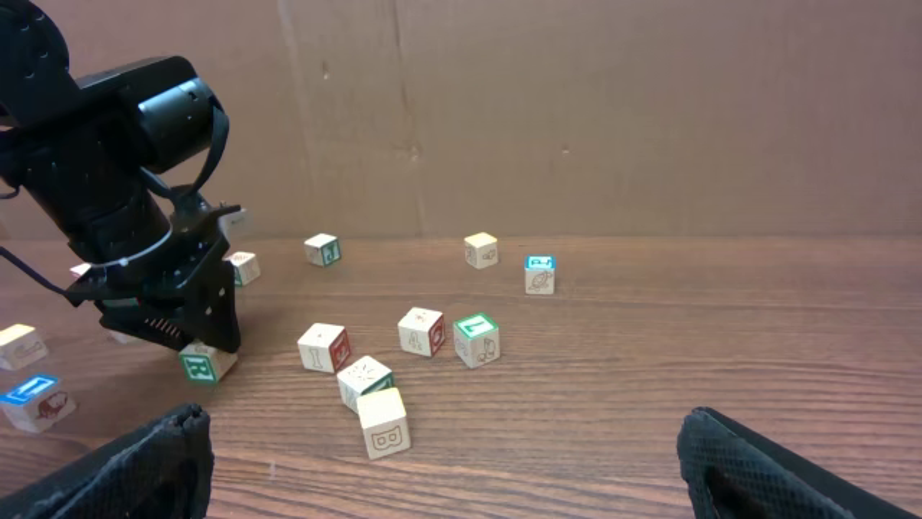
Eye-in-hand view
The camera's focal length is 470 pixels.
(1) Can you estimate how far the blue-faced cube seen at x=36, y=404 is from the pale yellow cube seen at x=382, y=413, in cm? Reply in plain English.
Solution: The real-world distance between the pale yellow cube seen at x=382, y=413 and the blue-faced cube seen at x=36, y=404 is approximately 27.5 centimetres.
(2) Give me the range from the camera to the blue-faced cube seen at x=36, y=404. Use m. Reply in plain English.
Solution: Along the camera's viewing axis, the blue-faced cube seen at x=36, y=404 is 0.354 metres out.
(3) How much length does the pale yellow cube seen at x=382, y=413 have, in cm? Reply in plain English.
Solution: The actual length of the pale yellow cube seen at x=382, y=413 is close to 4.1 centimetres.
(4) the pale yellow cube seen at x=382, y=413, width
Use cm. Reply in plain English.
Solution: Edge to edge, the pale yellow cube seen at x=382, y=413 spans 2.8 centimetres.
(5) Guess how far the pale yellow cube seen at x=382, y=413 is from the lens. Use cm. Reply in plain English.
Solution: Relative to the camera, the pale yellow cube seen at x=382, y=413 sits at a depth of 31.1 centimetres.
